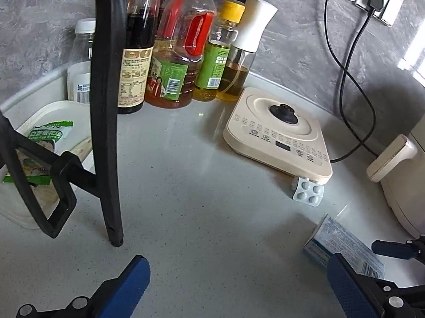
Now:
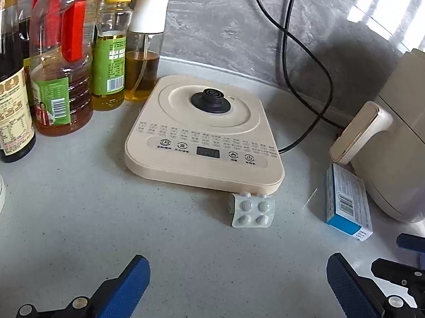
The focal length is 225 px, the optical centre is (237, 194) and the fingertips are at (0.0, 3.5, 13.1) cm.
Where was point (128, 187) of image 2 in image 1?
[223, 155]
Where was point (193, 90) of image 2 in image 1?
[271, 103]
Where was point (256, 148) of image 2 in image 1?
[315, 152]
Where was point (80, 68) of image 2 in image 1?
[196, 62]
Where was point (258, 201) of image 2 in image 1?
[313, 185]
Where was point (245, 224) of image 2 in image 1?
[302, 199]
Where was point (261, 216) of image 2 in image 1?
[313, 196]
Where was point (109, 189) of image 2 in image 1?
[208, 152]
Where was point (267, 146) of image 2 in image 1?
[322, 153]
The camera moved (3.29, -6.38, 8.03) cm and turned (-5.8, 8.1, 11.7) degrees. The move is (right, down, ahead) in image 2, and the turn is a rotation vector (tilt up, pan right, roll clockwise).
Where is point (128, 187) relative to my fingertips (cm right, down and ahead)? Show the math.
Same point in image 1: (223, 155)
Lens distortion: too large to triangulate
Depth: about 19.9 cm
Right of the camera: about -10.5 cm
Down from the camera: about -0.7 cm
Offset = (right, down, depth) - fingertips = (-10.5, -0.7, 19.9) - (0.0, 3.5, 13.1) = (-10.5, -4.2, 6.8) cm
Is that point where the fingertips would close? no
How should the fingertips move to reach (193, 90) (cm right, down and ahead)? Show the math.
Same point in image 1: (271, 103)
Lens distortion: too large to triangulate
Depth: about 30.6 cm
Right of the camera: about -6.5 cm
Down from the camera: about -15.6 cm
Offset = (right, down, depth) - fingertips = (-6.5, -15.6, 30.6) - (0.0, 3.5, 13.1) = (-6.5, -19.1, 17.5) cm
Is that point where the fingertips would close? no
